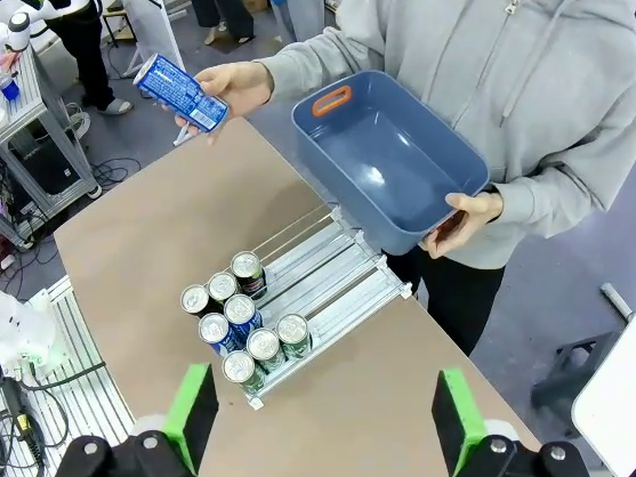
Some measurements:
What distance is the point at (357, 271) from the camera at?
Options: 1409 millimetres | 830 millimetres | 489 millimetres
830 millimetres
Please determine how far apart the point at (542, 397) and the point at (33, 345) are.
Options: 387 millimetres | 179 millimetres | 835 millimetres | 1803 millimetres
1803 millimetres
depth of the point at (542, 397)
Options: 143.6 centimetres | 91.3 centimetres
143.6 centimetres
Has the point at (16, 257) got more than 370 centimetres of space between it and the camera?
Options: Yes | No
No
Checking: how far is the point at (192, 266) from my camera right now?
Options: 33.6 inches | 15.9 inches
33.6 inches
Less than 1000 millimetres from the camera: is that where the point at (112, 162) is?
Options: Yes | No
No
